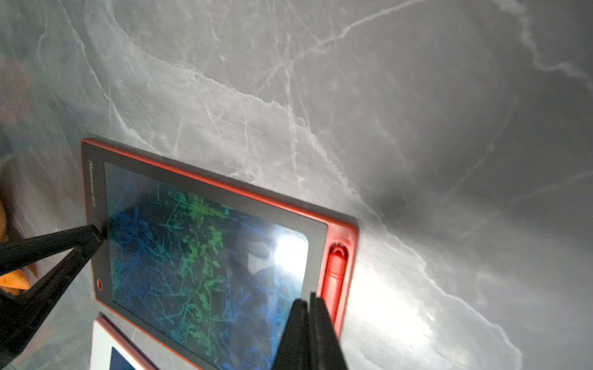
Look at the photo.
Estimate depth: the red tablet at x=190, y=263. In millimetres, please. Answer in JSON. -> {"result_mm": 164}
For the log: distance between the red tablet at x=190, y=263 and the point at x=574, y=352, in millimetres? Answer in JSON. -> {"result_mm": 194}
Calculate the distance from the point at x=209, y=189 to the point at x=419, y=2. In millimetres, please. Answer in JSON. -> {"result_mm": 133}
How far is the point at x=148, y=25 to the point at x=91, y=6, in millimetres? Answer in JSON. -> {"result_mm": 54}
